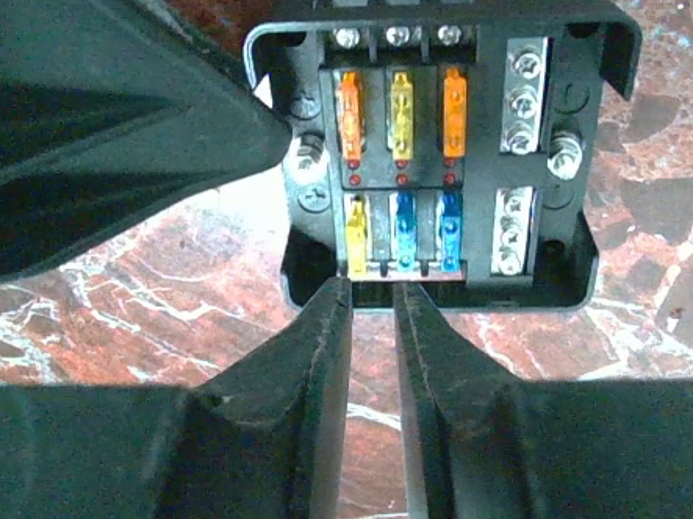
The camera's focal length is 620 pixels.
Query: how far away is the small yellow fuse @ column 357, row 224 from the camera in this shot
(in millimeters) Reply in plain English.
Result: Estimated at 167 millimeters.
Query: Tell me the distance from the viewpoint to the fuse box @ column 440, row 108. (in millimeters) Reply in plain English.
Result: The camera is 149 millimeters from the fuse box.
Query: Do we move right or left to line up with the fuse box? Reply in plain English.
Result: Right, I think.
